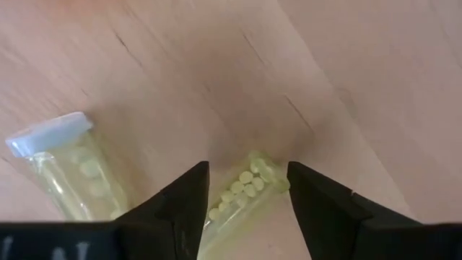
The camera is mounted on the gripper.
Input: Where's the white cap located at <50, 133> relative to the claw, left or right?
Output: Left.
